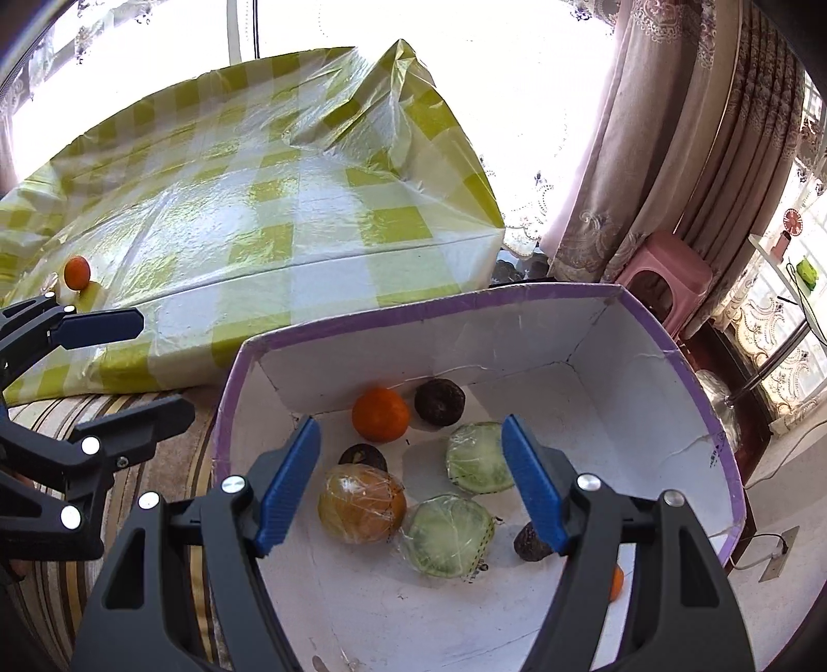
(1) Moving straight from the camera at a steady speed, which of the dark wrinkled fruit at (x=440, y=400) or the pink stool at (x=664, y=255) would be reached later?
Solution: the pink stool
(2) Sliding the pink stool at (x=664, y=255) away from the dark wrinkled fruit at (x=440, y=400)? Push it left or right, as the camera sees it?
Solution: right
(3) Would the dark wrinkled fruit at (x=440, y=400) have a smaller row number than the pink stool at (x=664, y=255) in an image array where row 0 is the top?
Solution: no
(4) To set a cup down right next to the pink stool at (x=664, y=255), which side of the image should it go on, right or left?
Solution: right
